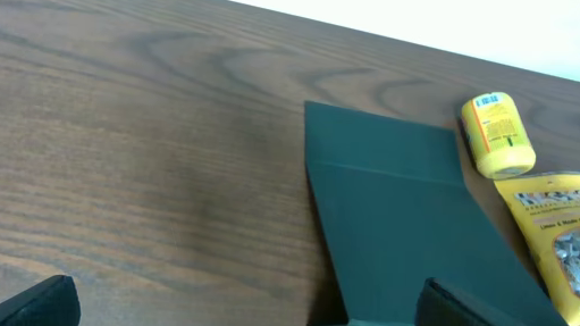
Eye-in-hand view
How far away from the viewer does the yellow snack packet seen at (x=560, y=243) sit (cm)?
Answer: Close to 39.3 cm.
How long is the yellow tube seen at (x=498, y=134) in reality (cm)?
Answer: I'd put the yellow tube seen at (x=498, y=134) at 10.3 cm.
